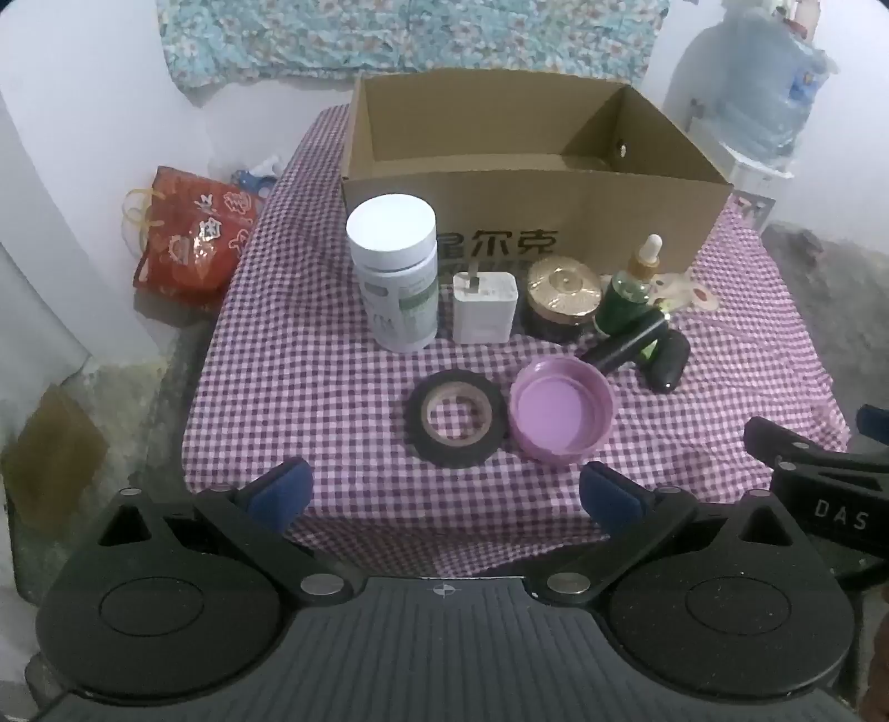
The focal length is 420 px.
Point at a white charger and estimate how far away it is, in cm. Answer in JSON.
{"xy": [483, 307], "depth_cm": 27.1}
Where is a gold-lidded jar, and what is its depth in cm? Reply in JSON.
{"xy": [564, 300], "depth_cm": 27.5}
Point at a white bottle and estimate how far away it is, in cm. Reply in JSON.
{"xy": [394, 271], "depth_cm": 22.7}
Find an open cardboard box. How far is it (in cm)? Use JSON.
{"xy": [534, 217], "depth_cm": 28.0}
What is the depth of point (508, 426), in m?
0.266
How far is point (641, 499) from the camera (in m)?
0.095
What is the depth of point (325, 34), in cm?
71.3
